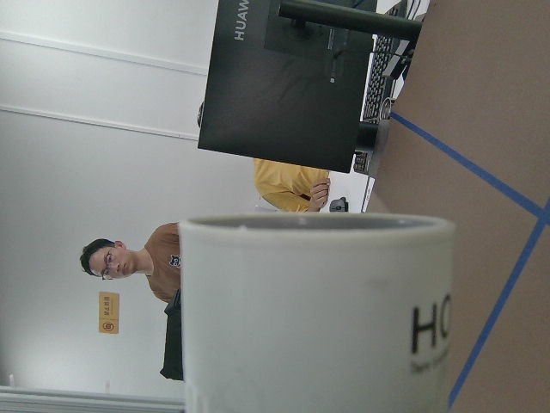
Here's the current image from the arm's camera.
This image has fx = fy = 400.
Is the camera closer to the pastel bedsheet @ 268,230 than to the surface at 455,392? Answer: Not found
